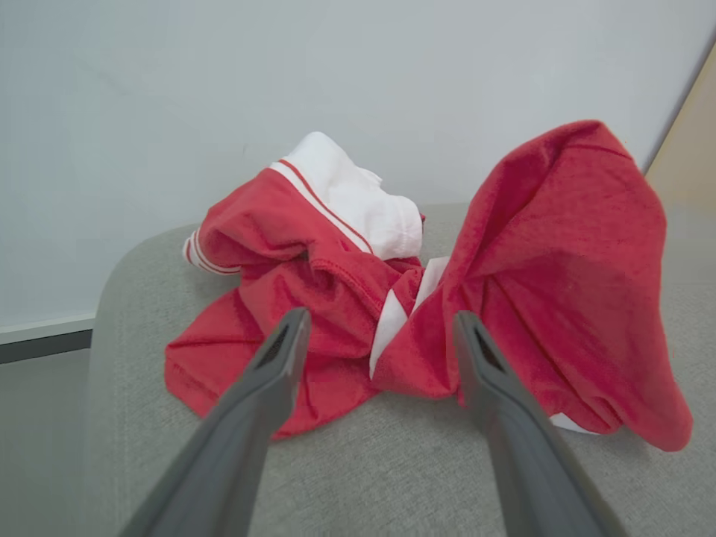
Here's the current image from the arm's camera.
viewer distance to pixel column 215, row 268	26 cm
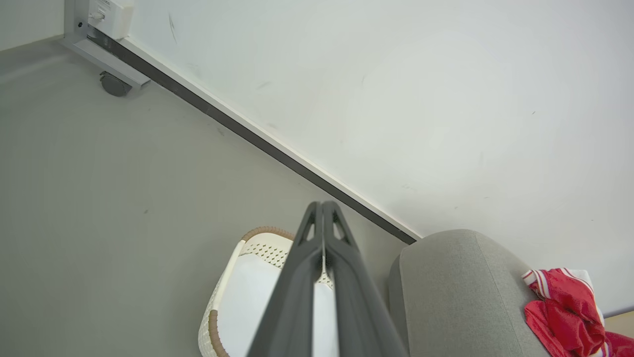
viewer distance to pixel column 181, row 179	58 cm
